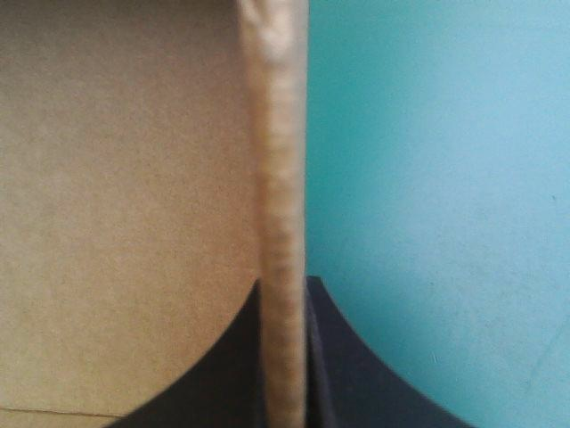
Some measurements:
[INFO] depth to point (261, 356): 81mm
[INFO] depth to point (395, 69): 451mm
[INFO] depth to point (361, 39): 483mm
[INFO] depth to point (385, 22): 480mm
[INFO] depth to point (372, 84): 453mm
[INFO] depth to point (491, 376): 323mm
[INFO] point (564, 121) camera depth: 373mm
